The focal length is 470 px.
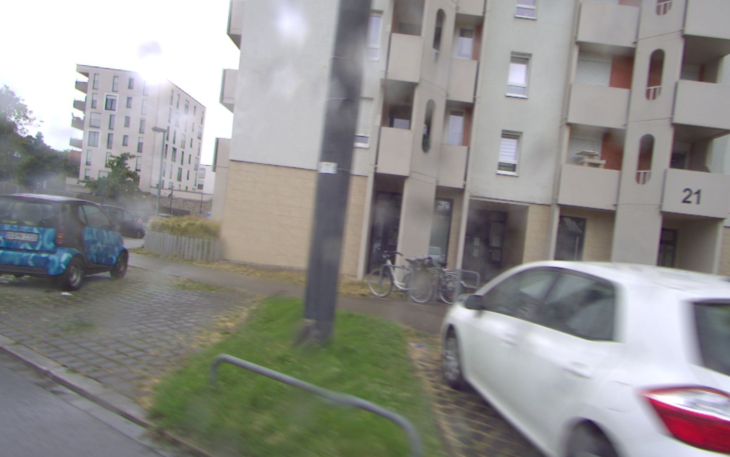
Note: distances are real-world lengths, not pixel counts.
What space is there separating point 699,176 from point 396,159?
30.9 ft

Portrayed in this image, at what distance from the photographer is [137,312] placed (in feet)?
23.4

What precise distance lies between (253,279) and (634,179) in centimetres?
1233

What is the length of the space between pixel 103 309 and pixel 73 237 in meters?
1.89

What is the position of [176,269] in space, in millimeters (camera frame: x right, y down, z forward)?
(-4982, 1052, 12681)

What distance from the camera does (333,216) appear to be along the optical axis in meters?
5.30

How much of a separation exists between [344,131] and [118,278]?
7007 millimetres

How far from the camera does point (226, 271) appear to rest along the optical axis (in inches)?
527

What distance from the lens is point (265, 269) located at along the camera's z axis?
14.2 metres

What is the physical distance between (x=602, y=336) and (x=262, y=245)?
13051 mm

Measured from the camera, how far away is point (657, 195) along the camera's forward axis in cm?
1444

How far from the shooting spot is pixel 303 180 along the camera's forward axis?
15046 millimetres

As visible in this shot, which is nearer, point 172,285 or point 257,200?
point 172,285

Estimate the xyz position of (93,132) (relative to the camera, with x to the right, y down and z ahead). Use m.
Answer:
(-42.12, -14.28, 76.26)

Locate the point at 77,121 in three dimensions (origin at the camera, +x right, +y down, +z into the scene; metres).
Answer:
(-44.49, -15.90, 76.43)

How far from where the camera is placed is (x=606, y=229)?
1615 cm

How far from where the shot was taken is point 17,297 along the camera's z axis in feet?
23.8

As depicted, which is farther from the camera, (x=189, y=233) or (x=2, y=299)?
(x=189, y=233)

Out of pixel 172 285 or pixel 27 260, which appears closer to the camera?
pixel 27 260

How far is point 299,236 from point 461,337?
35.4 feet

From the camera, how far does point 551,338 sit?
318 centimetres

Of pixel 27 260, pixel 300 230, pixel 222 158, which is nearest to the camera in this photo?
pixel 27 260

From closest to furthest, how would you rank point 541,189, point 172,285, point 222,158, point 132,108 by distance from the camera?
1. point 172,285
2. point 541,189
3. point 222,158
4. point 132,108
